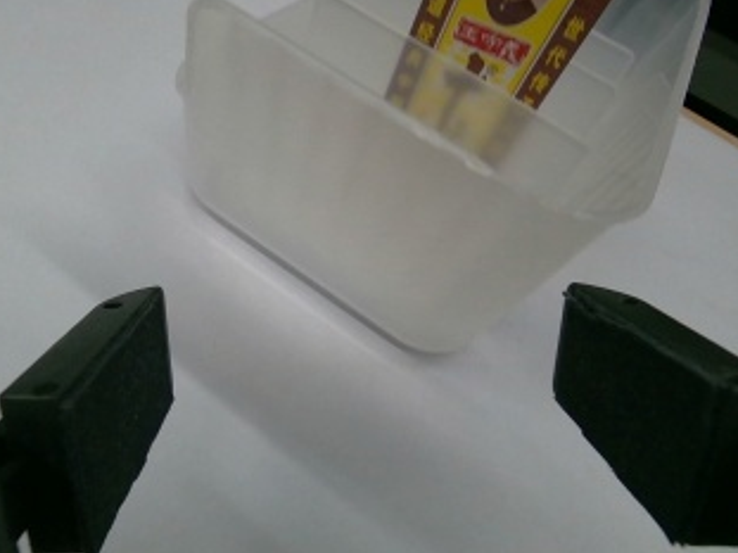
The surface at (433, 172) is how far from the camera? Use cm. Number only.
13.2

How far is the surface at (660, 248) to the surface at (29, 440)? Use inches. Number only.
12.5

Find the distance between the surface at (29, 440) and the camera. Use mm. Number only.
59

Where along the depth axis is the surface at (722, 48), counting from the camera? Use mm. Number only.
1444

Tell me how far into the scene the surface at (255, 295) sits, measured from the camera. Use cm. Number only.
19.4

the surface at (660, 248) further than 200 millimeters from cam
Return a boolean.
True

